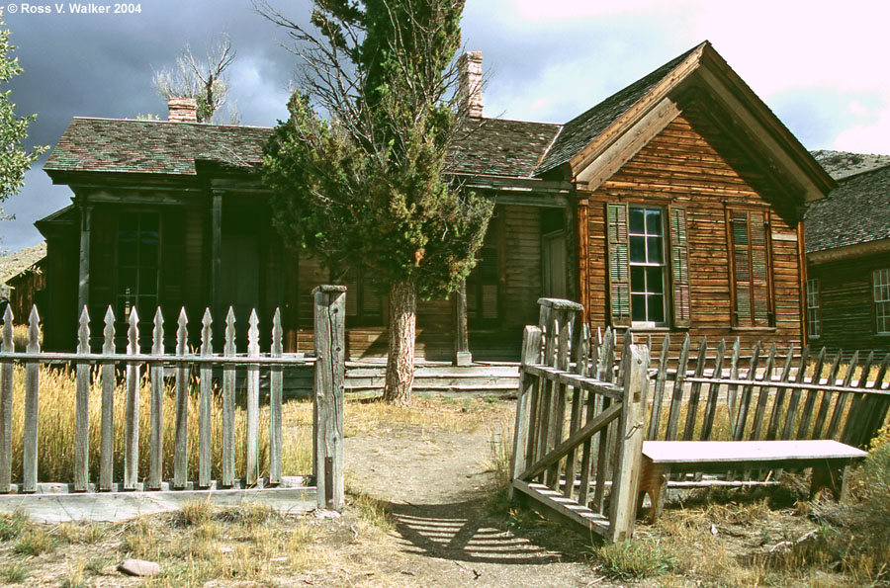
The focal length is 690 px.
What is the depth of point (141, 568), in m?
3.598
